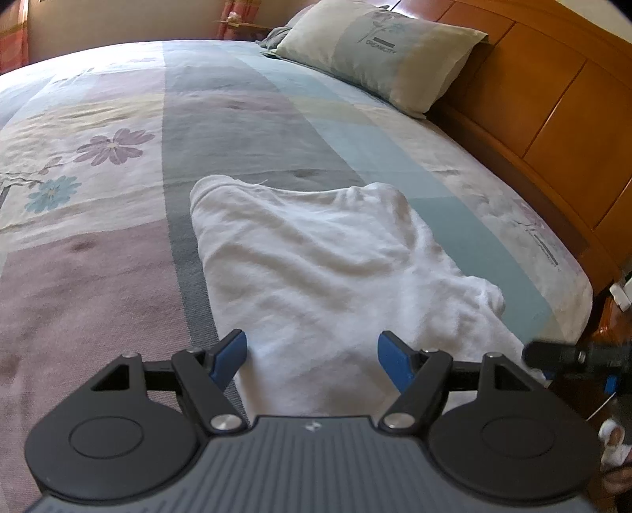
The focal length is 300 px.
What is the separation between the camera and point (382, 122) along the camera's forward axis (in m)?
0.599

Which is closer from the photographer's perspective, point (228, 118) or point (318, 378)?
point (318, 378)

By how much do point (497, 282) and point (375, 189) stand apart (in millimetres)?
198

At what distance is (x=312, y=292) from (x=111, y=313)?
0.467 feet

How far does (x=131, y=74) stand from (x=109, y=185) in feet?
1.651

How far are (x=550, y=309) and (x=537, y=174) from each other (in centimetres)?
44.6

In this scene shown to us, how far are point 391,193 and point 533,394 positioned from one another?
24.8cm

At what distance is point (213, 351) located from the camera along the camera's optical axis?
117 millimetres

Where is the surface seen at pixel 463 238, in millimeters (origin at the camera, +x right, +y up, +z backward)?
(204, 37, -362)

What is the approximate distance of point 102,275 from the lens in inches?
7.33

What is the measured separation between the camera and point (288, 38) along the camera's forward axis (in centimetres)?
87.3

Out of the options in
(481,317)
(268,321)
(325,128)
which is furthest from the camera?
(325,128)

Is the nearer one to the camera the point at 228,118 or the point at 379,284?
the point at 379,284

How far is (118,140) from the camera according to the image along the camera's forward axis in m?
0.309

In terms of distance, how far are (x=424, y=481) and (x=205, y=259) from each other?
0.180 m

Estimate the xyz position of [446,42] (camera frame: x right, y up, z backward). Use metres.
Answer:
(0.372, 0.622, -0.584)

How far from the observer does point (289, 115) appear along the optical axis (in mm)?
474

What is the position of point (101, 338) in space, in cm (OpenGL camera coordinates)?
(-14.1, -4.8, -15.7)

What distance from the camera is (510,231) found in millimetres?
427

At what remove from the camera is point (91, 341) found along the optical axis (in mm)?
152

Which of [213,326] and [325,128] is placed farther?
[325,128]

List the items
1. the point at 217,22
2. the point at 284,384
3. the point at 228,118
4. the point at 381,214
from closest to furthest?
the point at 284,384, the point at 381,214, the point at 228,118, the point at 217,22

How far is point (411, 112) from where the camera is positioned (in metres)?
0.710
